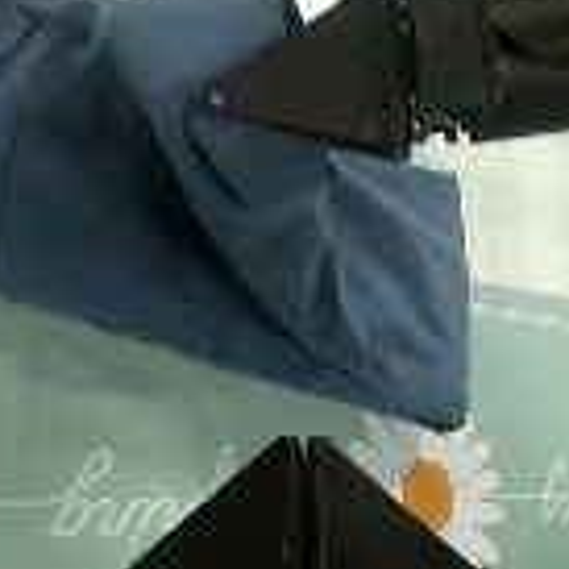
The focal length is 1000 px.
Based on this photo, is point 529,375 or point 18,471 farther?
point 529,375

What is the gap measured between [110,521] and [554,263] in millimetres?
366

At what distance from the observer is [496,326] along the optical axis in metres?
0.607

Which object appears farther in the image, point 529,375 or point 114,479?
point 529,375

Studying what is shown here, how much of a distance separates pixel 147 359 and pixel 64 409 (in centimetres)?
4.8

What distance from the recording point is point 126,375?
0.447m

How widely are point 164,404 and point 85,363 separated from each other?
42 millimetres

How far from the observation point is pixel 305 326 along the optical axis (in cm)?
49.6

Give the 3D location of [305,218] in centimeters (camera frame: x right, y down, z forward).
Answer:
(1.0, -3.0, 46.0)

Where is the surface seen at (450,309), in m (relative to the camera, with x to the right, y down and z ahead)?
(0.098, 0.015, 0.586)

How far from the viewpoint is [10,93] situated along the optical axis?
1.490ft

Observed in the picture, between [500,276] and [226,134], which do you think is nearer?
[226,134]

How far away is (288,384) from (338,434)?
0.039m

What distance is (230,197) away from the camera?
1.413 ft

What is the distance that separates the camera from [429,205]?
0.601m

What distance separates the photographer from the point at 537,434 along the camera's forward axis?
0.602 meters

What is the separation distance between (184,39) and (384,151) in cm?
9.8

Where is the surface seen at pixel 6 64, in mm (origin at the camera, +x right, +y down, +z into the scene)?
(-125, -99, 456)

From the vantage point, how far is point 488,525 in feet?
1.821

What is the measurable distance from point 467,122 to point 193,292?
17.6 centimetres

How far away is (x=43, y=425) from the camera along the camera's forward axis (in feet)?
1.368
